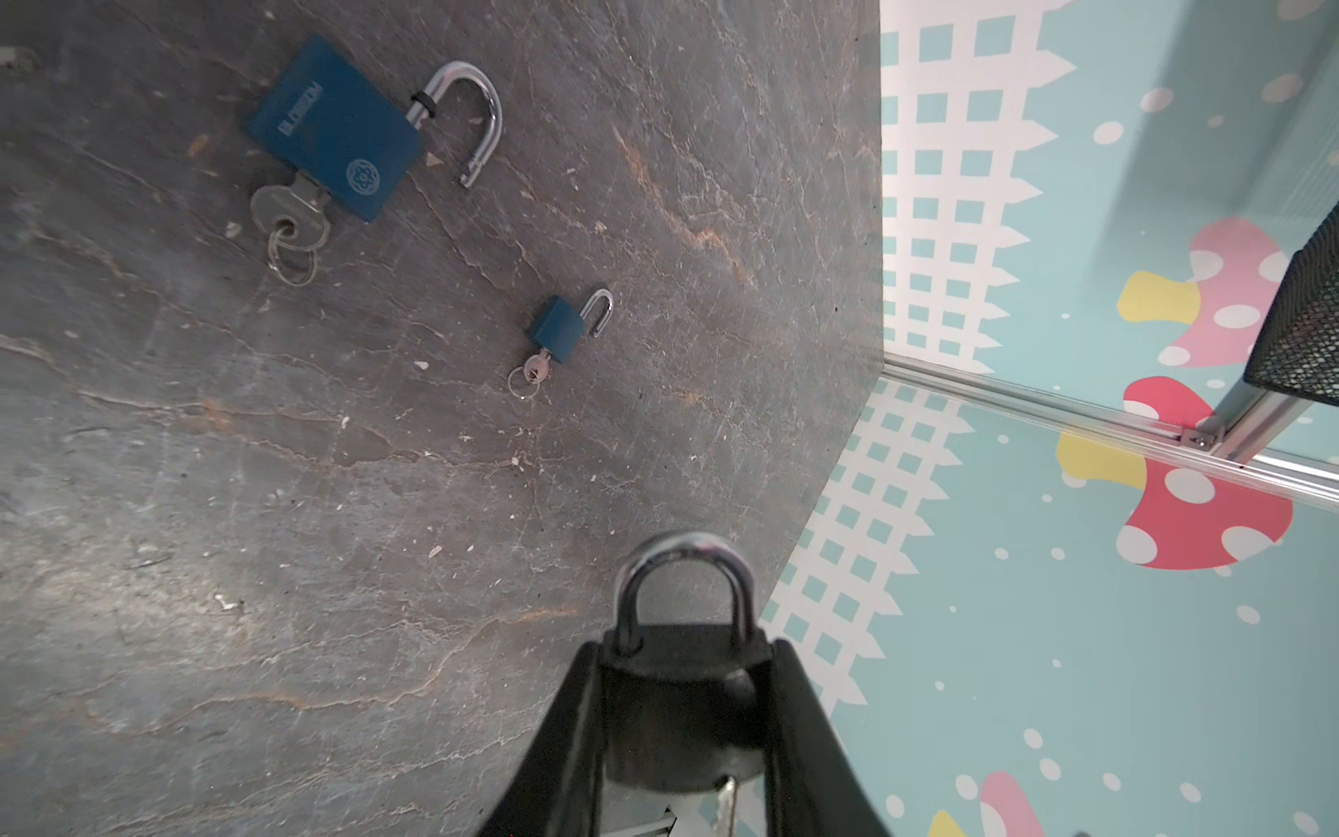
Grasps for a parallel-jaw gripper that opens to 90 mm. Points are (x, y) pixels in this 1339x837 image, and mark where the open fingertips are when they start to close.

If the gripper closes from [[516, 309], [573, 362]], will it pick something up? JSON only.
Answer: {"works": true}

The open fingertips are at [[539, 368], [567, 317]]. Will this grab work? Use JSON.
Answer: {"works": false, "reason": "too_narrow"}

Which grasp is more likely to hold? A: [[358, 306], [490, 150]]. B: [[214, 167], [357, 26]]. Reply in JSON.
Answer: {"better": "B", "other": "misses"}

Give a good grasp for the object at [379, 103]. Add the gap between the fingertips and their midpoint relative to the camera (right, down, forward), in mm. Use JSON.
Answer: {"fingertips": [[285, 211], [385, 63]], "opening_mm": 58, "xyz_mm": [-113, -83, 154]}

